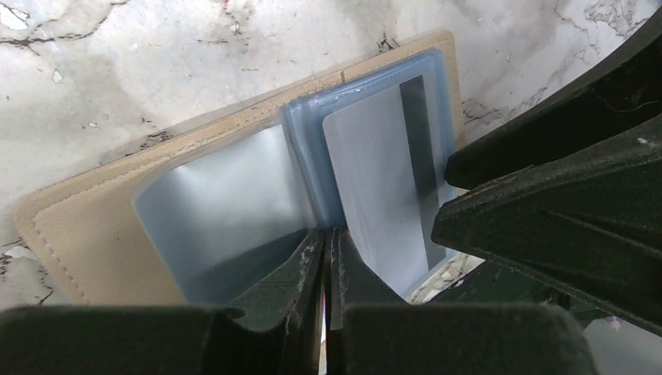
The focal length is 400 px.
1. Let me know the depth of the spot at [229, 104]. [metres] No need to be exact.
About 0.13m.
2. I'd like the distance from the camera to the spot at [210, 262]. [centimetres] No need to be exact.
About 13cm.
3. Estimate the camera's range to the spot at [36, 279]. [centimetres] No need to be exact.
About 11cm.
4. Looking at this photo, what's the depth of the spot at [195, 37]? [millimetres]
About 116mm.
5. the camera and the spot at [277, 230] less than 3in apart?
No.
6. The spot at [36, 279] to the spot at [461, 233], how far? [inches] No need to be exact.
About 5in.
